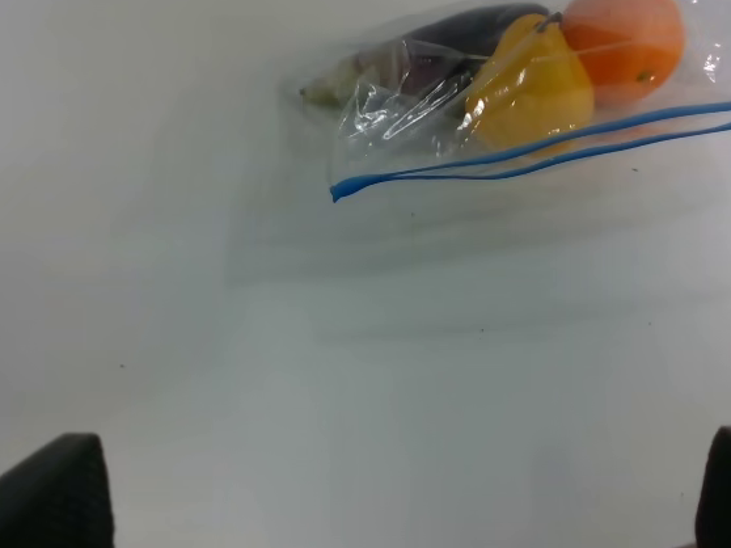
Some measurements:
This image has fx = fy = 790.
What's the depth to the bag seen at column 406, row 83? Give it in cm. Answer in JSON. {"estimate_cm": 51.8}
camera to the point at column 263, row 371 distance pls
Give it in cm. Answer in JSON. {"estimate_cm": 38.7}
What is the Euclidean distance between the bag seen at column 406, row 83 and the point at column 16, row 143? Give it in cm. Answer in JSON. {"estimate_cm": 24.0}
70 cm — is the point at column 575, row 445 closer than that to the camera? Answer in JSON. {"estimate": true}
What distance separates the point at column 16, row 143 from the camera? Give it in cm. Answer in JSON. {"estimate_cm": 48.2}
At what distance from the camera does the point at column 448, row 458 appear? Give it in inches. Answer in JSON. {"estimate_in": 14.2}
